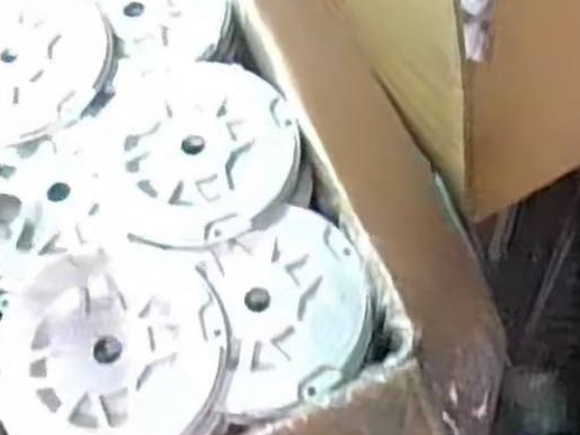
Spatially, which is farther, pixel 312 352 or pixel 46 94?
pixel 46 94

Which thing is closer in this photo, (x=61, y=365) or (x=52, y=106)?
(x=61, y=365)

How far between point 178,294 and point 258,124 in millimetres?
128

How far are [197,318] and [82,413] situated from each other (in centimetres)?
8.6

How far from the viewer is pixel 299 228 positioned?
580mm

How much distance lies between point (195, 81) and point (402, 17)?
5.92 inches

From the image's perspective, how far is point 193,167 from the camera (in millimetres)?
590

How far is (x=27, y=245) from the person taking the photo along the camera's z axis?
0.589 metres

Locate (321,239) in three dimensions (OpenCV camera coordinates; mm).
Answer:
(21, 15, 578)

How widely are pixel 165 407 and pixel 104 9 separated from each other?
301 mm

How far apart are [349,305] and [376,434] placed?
3.30 inches

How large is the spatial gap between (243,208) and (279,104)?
0.082 m

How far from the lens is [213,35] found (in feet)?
2.124

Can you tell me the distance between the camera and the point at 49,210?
0.596 m

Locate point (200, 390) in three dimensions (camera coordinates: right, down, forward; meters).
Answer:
(-0.053, 0.104, 0.538)

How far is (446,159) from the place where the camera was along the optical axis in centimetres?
60.3

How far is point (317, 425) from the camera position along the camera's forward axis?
19.88 inches

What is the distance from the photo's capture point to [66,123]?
0.621 m

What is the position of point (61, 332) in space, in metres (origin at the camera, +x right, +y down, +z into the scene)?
(-0.138, 0.070, 0.551)

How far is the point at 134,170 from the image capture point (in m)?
0.593

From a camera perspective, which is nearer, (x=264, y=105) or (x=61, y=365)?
(x=61, y=365)
